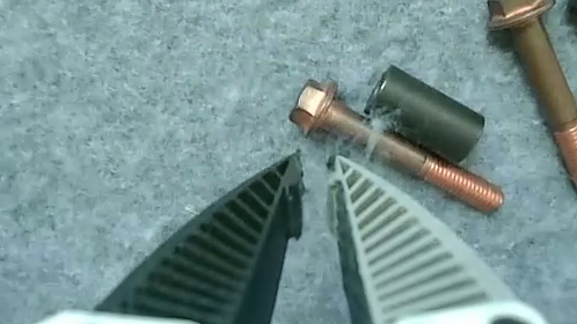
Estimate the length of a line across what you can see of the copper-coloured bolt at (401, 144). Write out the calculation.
Physical size ≈ 7.1 cm
Edge pixels: (298, 99), (495, 186)
Size in the image = sqrt((495 - 298)^2 + (186 - 99)^2) = 215 px
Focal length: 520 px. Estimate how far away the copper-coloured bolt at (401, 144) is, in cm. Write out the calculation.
Distance = focal length * physical size / size in the image = 520 * 7.1 / 215 = 17.2 cm
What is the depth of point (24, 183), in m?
0.188
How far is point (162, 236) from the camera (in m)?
0.186
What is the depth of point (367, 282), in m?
0.089
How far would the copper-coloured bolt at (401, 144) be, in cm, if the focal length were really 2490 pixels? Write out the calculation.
Distance = focal length * physical size / size in the image = 2490 * 7.1 / 215 = 82.2 cm
